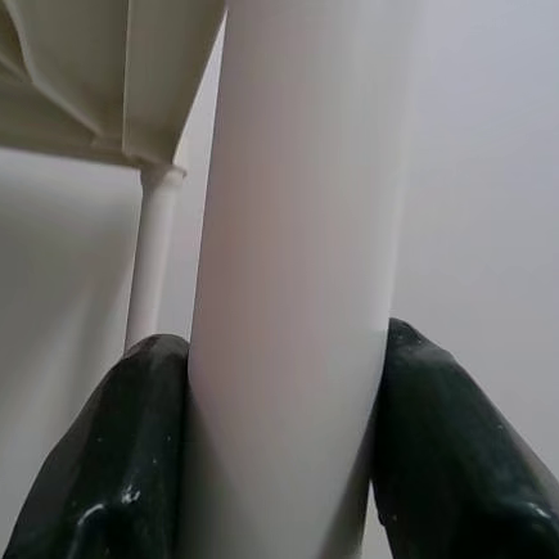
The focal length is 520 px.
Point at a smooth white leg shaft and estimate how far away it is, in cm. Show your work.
Position in the image: (296, 273)
Opposite edges: (197, 298), (386, 317)
Size in the image = sqrt((386 - 197)**2 + (317 - 298)**2) = 190 px
Actual size ~ 2.8 cm
Distance from the camera = focal length * actual size / size in the image = 520 * 2.8 / 190 = 7.7 cm
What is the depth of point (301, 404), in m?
0.070
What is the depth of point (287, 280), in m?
0.071
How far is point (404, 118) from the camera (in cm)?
7.7
